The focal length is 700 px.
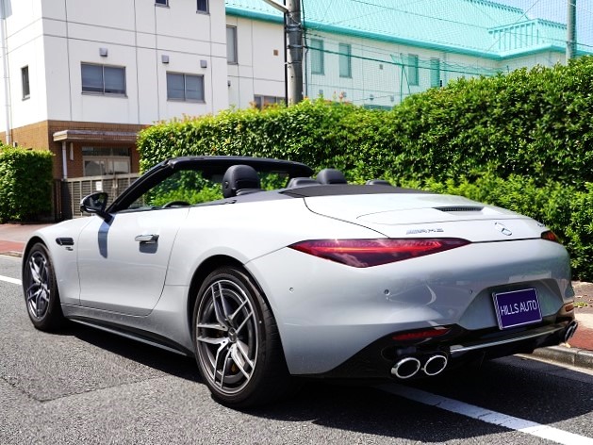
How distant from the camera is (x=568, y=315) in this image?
3871mm

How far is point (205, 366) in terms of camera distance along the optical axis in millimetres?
3949

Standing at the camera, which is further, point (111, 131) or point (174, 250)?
point (111, 131)

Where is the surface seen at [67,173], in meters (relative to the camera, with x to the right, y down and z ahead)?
(-8.25, -1.75, 25.19)

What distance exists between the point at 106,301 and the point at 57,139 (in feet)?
68.3

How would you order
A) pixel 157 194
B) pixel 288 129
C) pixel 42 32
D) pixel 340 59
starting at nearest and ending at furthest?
pixel 157 194
pixel 288 129
pixel 340 59
pixel 42 32

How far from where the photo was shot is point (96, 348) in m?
5.33

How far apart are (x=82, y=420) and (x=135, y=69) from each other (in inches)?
934

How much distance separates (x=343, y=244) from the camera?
336cm

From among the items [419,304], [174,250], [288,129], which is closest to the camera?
[419,304]

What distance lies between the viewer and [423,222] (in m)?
3.54

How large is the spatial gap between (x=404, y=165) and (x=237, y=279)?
6.21 m

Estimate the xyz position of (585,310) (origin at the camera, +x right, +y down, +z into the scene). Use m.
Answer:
(2.58, 0.79, 6.24)

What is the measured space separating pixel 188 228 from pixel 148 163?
11.4 meters

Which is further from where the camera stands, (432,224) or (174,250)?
(174,250)

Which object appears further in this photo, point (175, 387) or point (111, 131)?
point (111, 131)

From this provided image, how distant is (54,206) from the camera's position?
2302cm

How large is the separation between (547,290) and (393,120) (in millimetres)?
6223

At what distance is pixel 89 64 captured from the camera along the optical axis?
2494cm

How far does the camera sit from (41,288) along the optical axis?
590cm

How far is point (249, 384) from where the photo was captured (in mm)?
3641

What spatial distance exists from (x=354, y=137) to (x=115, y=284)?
6158mm

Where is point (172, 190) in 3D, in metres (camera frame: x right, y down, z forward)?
(-0.88, -0.22, 4.96)
